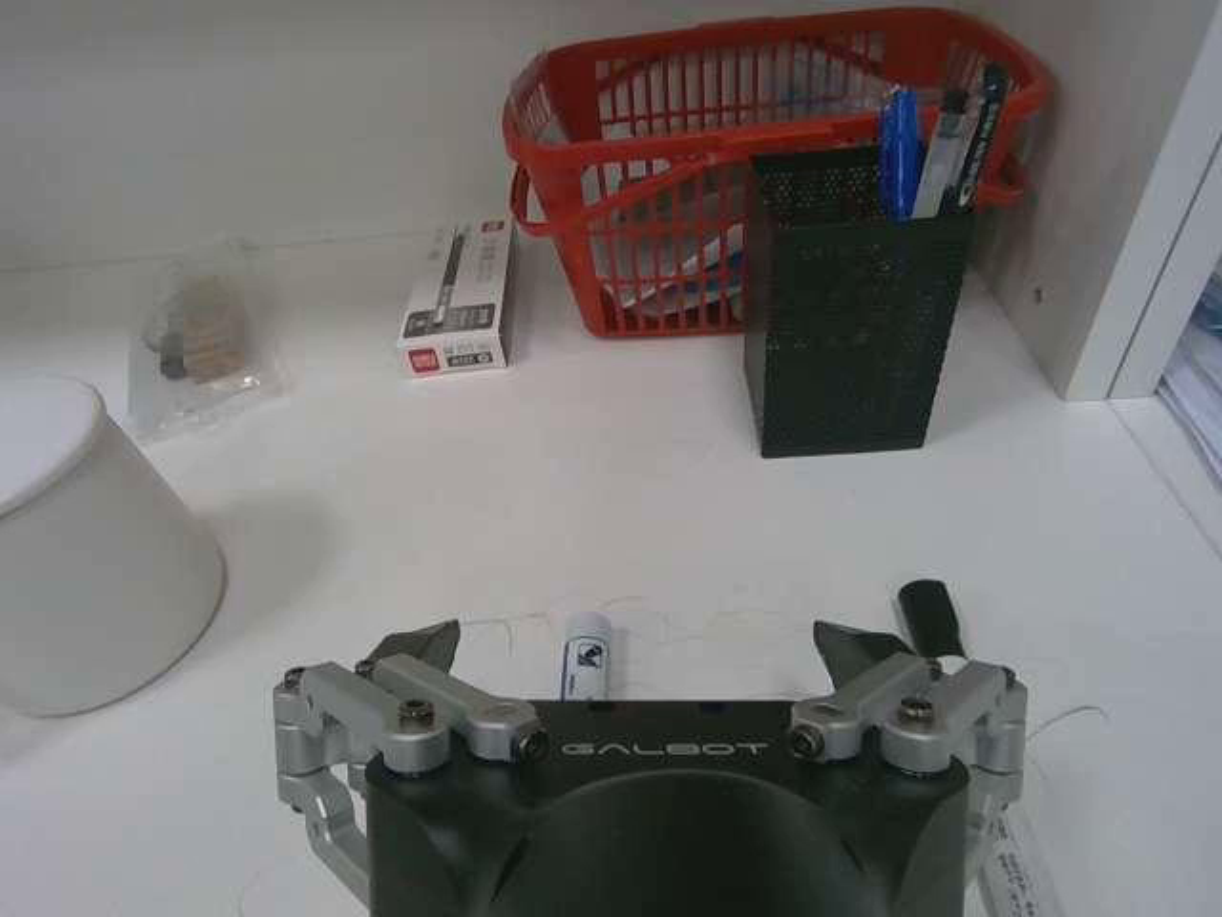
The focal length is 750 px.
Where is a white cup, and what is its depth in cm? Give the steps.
Position in the image: (111, 574)
Edge pixels: (111, 421), (111, 700)
Apparent span = 700 - 421 = 279 px
Physical span ≈ 10.4 cm
Distance from the camera = focal length × physical span / apparent span = 750 × 10.4 / 279 = 28.0 cm
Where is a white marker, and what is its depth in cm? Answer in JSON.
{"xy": [587, 635], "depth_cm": 26.4}
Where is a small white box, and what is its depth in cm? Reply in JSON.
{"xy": [455, 319], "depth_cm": 41.1}
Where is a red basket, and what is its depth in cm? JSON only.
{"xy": [634, 224], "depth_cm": 35.5}
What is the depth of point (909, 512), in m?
0.304
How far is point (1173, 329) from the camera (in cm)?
31.2
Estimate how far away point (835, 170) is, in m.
0.315
